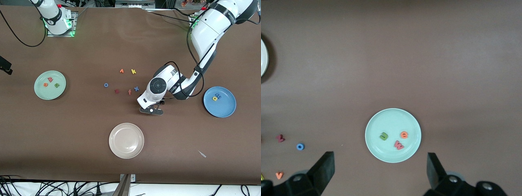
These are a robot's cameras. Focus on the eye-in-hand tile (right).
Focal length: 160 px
After a 0.8m push forward along its pointing axis, is the end effector still shy of the green plate @ (383, 153)? (yes/no) No
